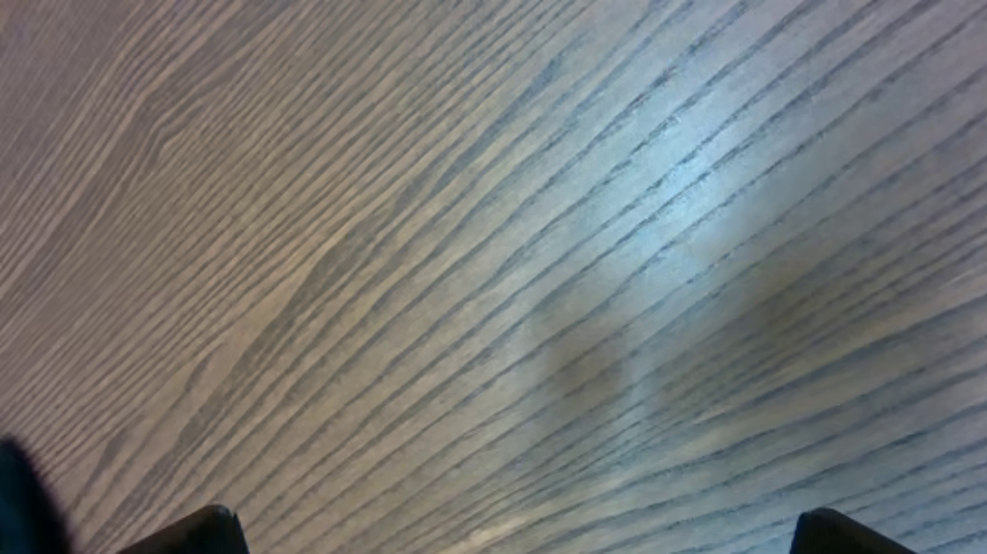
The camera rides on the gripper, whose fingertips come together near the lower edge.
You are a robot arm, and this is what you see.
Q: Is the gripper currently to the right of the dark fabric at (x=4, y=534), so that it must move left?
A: Yes
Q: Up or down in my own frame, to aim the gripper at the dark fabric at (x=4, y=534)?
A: down
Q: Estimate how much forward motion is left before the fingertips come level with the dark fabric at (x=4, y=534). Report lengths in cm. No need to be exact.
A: 16
